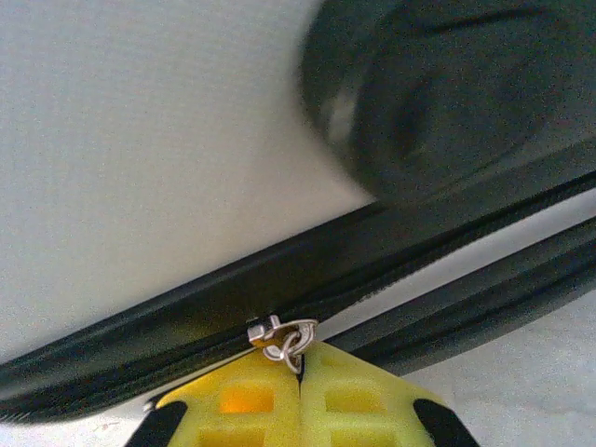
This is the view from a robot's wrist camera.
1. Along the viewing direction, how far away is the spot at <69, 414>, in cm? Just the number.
7.5
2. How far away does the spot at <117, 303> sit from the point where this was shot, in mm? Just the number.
63
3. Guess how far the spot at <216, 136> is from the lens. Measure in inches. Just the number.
1.8
